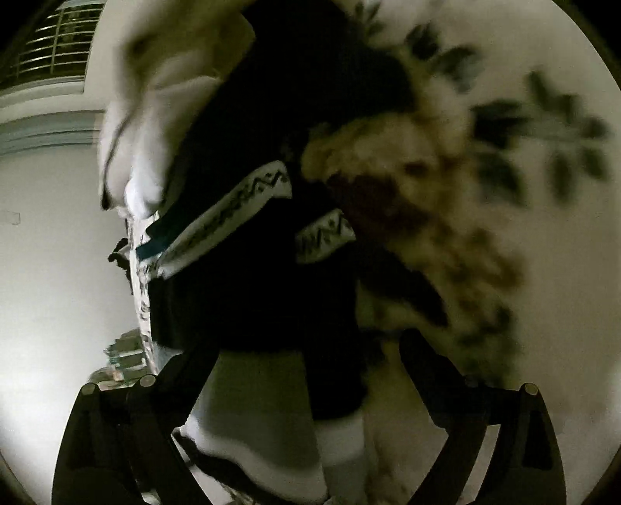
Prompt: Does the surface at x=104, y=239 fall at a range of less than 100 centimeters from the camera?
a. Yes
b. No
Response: b

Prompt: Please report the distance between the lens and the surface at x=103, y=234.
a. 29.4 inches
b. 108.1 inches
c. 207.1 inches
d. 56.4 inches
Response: d

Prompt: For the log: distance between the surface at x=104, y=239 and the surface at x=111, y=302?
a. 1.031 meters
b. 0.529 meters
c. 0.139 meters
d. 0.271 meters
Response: b

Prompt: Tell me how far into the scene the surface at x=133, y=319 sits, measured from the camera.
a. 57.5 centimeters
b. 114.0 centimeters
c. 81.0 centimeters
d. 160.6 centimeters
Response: d

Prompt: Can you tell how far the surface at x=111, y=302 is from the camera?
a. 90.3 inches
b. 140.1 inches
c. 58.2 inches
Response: c

